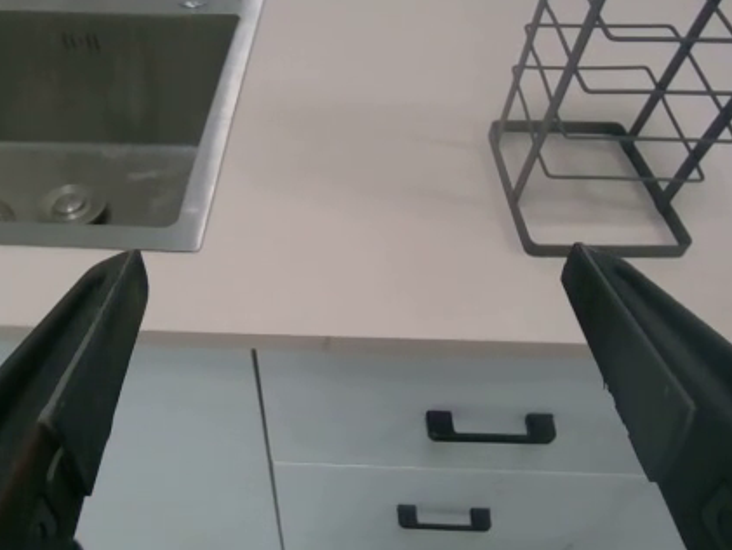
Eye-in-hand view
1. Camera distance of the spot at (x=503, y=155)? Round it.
around 49cm
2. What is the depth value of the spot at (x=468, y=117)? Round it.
around 53cm
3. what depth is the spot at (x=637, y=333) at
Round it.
around 10cm
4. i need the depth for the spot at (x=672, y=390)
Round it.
around 9cm
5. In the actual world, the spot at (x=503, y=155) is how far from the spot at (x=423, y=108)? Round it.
around 9cm
